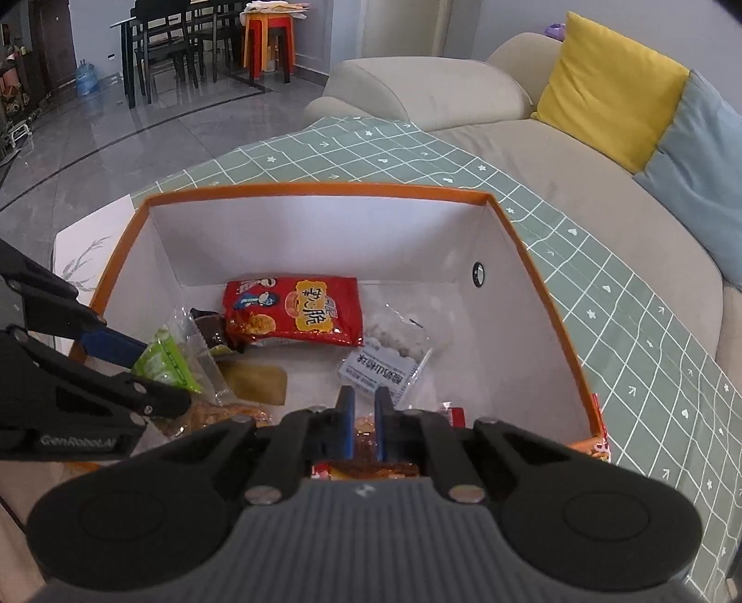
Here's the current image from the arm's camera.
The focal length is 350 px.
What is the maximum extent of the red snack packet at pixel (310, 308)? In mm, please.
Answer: 117
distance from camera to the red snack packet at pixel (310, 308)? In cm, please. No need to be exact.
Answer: 28
